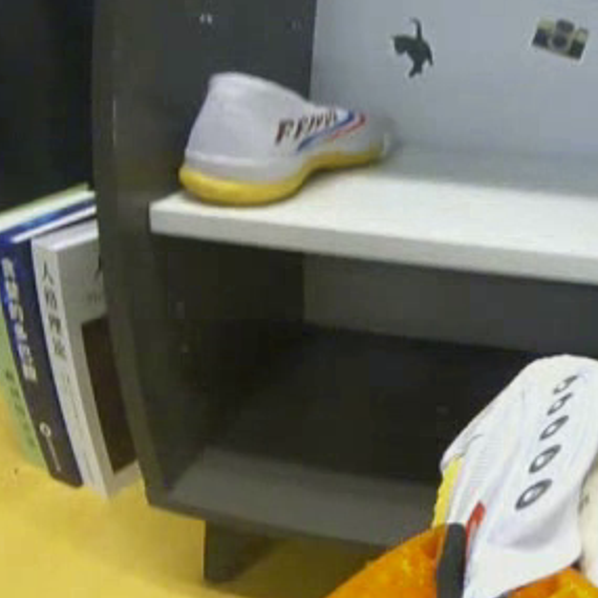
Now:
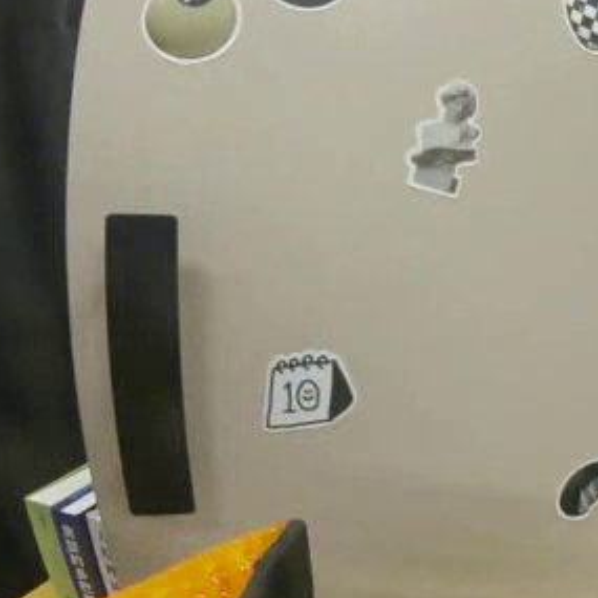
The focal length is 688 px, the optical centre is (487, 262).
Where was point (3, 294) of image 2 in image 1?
[4, 38]
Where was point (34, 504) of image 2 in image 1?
out of view
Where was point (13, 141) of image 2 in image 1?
out of view
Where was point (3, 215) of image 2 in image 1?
out of view
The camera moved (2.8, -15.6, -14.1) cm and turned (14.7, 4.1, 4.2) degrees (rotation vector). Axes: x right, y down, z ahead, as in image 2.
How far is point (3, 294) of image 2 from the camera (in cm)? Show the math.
Match in image 1: (4, 38)
Lens distortion: too large to triangulate
Depth ≈ 81.3 cm
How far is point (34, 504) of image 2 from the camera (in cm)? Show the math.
Match in image 1: out of view, so can't triangulate
Depth ≈ 52.2 cm
